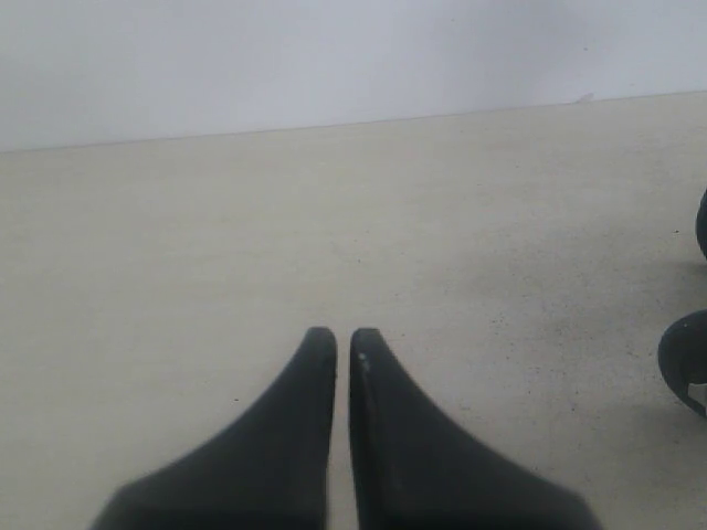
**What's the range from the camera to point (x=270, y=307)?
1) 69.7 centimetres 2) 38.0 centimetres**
2

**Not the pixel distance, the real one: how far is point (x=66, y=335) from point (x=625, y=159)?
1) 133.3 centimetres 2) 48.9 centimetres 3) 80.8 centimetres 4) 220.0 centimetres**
2

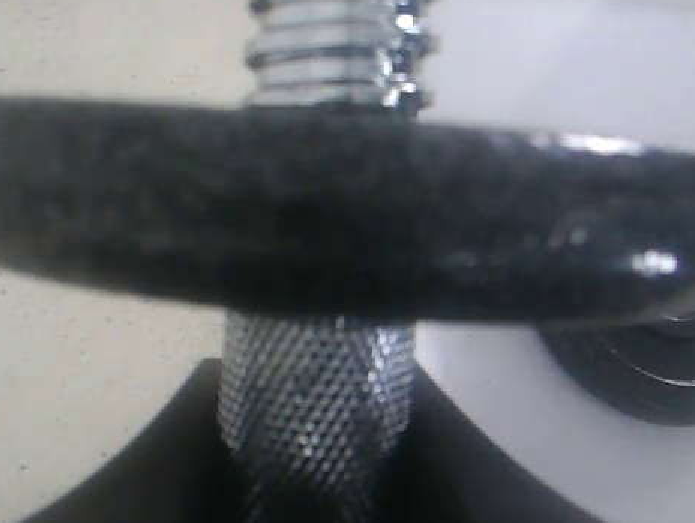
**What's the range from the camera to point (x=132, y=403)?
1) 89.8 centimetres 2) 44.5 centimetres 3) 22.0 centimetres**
3

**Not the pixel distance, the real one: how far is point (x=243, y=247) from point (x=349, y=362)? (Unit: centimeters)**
2.4 centimetres.

